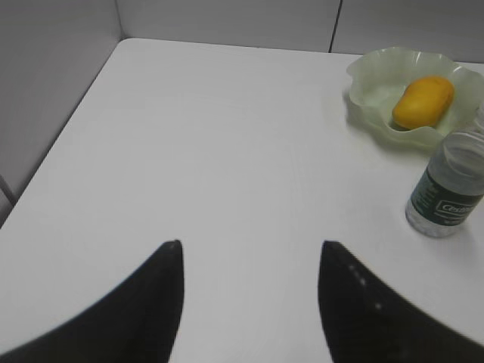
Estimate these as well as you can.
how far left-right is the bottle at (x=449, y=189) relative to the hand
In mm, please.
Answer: 201 right
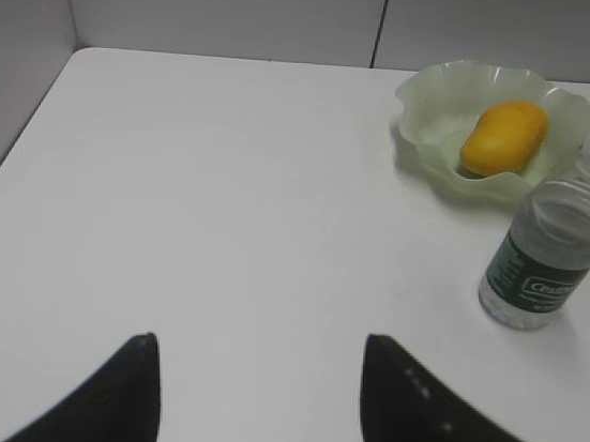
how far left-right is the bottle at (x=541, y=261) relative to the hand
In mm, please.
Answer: 201 right
